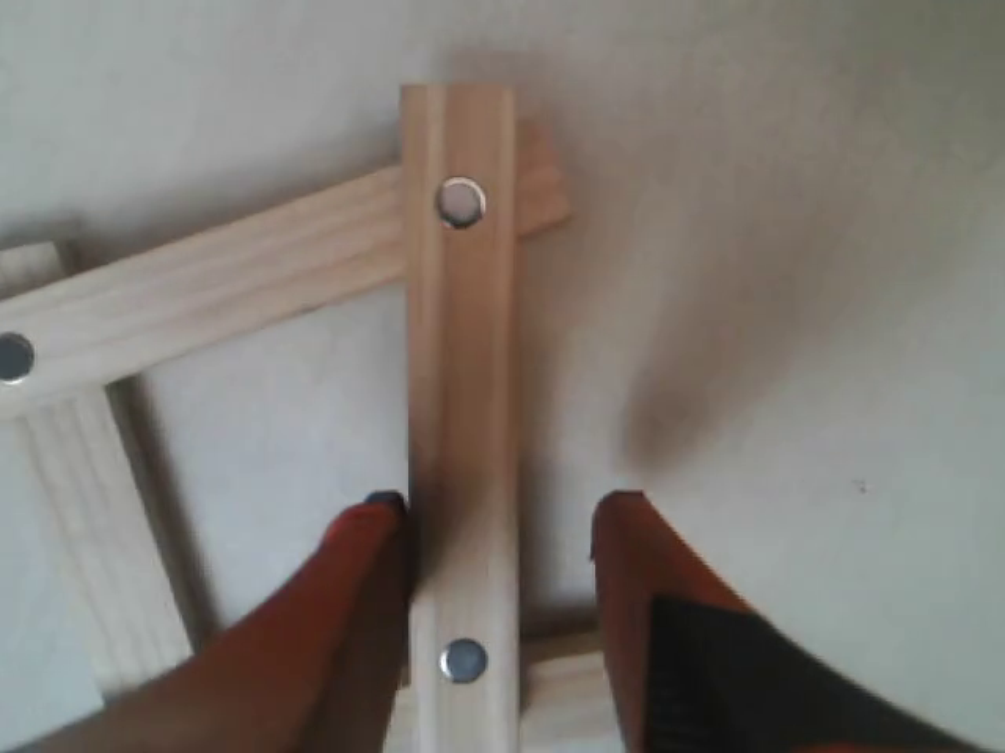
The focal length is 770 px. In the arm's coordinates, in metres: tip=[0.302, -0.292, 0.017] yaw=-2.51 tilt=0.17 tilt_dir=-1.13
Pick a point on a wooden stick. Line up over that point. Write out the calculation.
Wooden stick: at (459, 129)
Spot straight below the gripper: (510, 547)
Offset right in the image ≈ -0.008 m
Offset up in the image ≈ 0.063 m
Image right, in the arm's axes = (cos(yaw), sin(yaw)) = (cos(-2.51), sin(-2.51)) = (-0.807, -0.590)
Image up, in the arm's axes = (-sin(yaw), cos(yaw)) = (0.590, -0.807)
Move = offset right · image right + offset up · image up = -0.008 · (-0.807, -0.590) + 0.063 · (0.590, -0.807) = (0.044, -0.046) m
Goal = tip + move = (0.302, -0.292) + (0.044, -0.046) = (0.346, -0.338) m
Length of the move = √(0.044² + (-0.046)²) = 0.064 m
Lined up before the move (within 0.02 m)? 0.064 ≥ 0.02, so no
